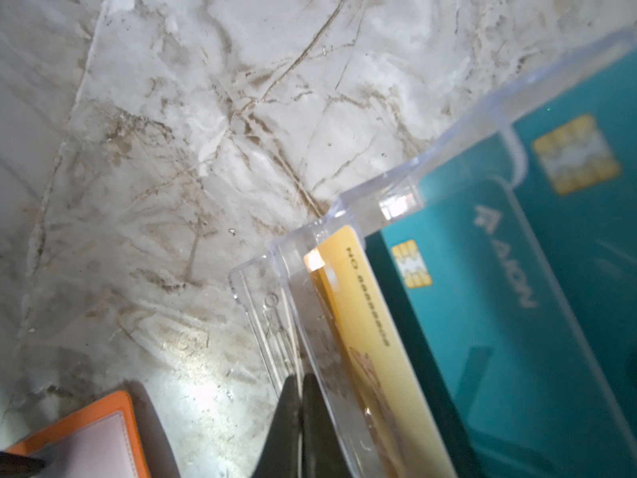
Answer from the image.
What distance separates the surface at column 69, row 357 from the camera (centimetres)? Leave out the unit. 14.0
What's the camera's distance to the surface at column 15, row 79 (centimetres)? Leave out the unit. 15.6
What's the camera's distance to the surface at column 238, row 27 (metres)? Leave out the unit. 0.153
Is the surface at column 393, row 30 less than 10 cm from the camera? No
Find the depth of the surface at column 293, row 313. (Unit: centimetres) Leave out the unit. 13.7
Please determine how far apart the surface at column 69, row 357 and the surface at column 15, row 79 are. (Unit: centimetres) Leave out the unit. 16.5
